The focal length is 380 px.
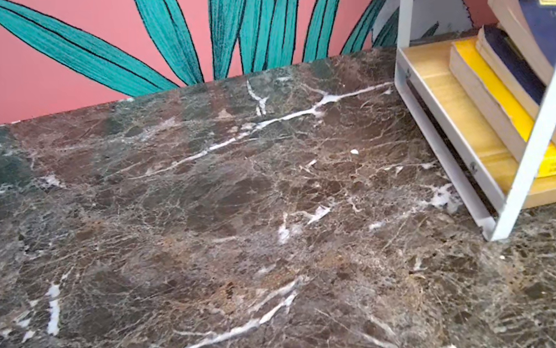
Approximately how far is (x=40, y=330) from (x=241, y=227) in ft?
0.43

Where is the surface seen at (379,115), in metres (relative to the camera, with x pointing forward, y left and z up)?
(0.347, -0.095, 0.049)

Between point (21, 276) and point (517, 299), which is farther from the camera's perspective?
point (21, 276)

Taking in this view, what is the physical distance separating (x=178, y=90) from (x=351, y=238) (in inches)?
10.79

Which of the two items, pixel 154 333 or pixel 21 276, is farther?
pixel 21 276

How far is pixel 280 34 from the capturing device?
0.44m

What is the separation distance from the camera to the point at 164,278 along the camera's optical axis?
0.828ft

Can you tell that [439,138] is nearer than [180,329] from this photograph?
No

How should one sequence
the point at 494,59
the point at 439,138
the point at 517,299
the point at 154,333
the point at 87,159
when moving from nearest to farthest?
the point at 517,299
the point at 154,333
the point at 494,59
the point at 439,138
the point at 87,159

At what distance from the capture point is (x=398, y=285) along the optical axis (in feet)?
0.70

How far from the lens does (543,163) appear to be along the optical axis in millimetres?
201

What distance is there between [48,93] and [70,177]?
13.6 centimetres

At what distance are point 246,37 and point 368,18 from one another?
0.459 ft

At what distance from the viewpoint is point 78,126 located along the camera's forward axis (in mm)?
416

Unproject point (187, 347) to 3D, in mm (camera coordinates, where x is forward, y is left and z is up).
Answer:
(212, 50, -92)

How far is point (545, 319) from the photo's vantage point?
17.9 cm

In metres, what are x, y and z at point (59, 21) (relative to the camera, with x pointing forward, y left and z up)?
(0.411, 0.200, 0.129)

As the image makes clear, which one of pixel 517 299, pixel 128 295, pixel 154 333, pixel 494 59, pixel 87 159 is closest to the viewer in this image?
pixel 517 299

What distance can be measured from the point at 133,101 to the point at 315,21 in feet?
0.69

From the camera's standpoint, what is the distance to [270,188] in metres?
0.30

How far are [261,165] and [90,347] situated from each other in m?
0.17

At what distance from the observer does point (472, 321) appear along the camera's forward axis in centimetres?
18.8

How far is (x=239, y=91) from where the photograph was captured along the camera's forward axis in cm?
41.9
